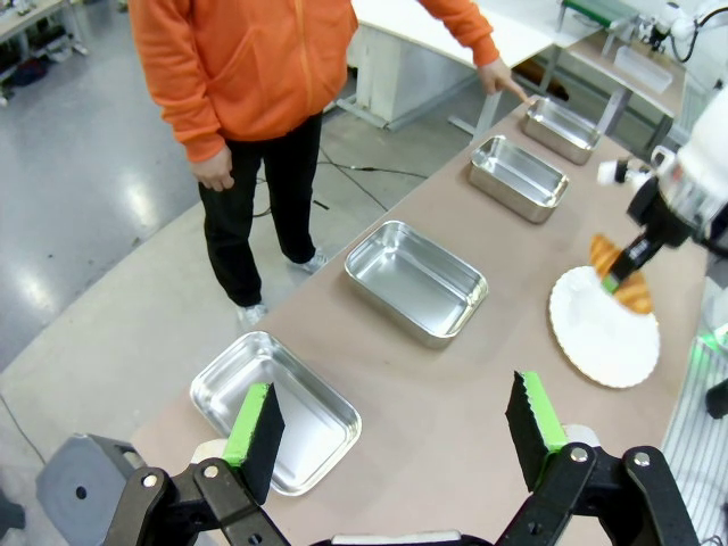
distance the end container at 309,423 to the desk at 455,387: 7.8 inches
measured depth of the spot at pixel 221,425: 17.8 inches
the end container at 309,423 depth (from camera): 19.2 inches
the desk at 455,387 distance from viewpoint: 20.9 inches
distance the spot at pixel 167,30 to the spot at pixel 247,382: 21.9 inches
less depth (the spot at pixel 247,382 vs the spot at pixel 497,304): The spot at pixel 247,382
